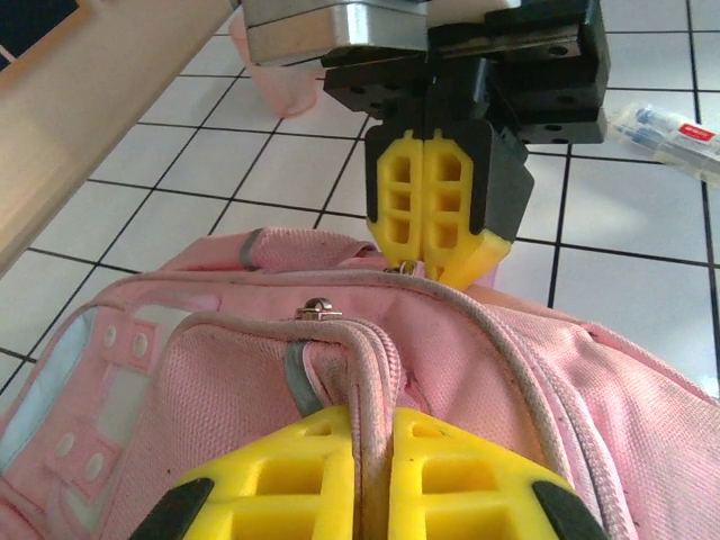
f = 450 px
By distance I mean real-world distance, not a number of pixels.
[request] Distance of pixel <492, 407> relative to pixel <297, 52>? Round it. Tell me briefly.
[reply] The estimated distance from pixel <492, 407> to pixel <297, 52> is 0.10 metres.
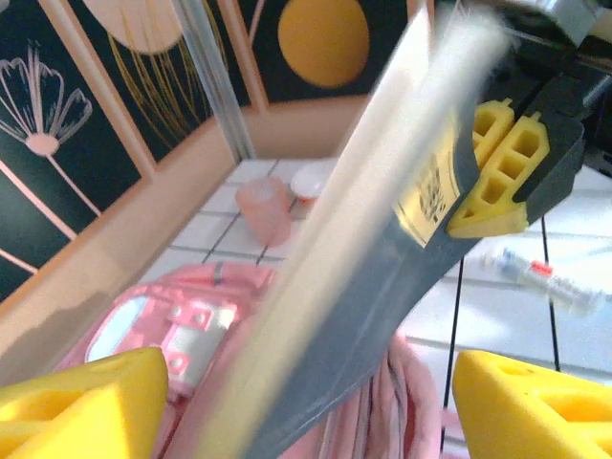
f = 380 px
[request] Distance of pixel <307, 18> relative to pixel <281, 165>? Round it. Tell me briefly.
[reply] The estimated distance from pixel <307, 18> to pixel <281, 165> is 0.29 metres.
